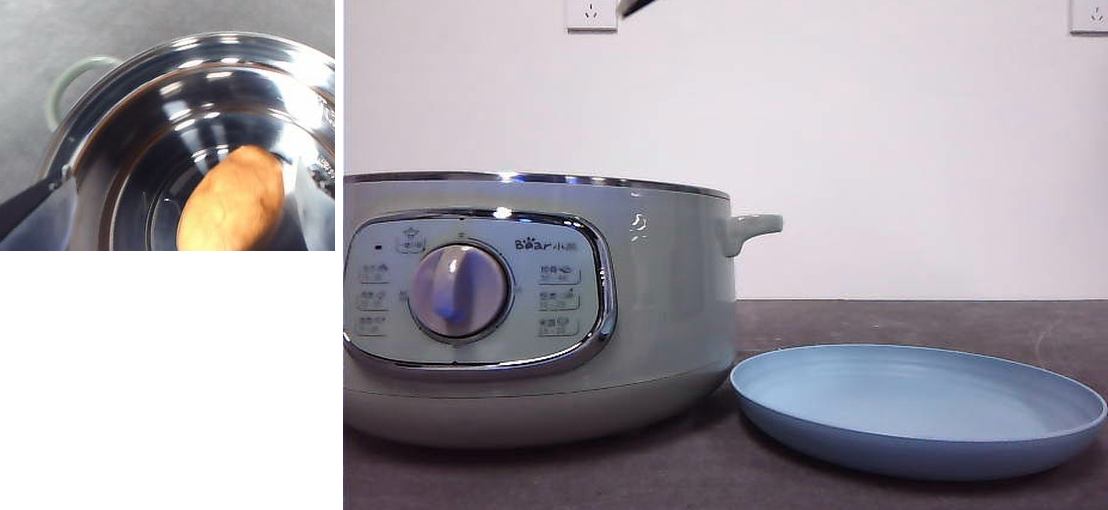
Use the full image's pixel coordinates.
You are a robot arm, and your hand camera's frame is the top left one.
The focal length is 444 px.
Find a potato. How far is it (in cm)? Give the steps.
Position in the image: (231, 209)
Opposite edges: (194, 190), (273, 232)
Apparent size = sqrt((273 - 194)^2 + (232 - 190)^2) = 89 px
Actual size ≈ 5.9 cm
Depth = focal length * actual size / apparent size = 444 * 5.9 / 89 = 29.4 cm
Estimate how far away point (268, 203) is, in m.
0.289
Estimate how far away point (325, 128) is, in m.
0.308
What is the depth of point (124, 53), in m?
0.479
